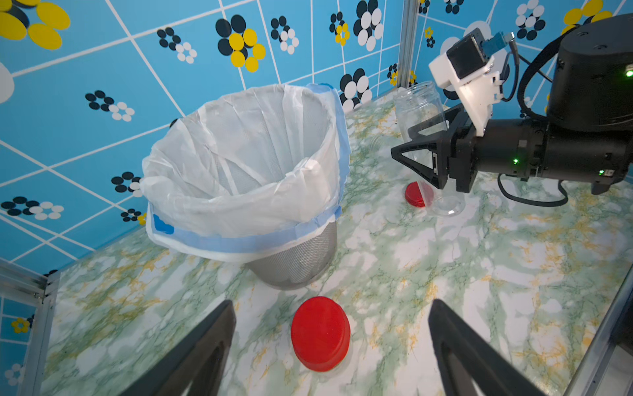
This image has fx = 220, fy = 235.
[request] Along the viewing direction, how far away is the white bag @ [245, 172], in centimetres? Round it. Don't use digits.
[reply] Forty-three centimetres.
[request] Where is the white bag @ [245, 172] left-right relative to the gripper fingers, and how far, in centimetres? Round it. Don't use digits.
[reply] Sixteen centimetres left.
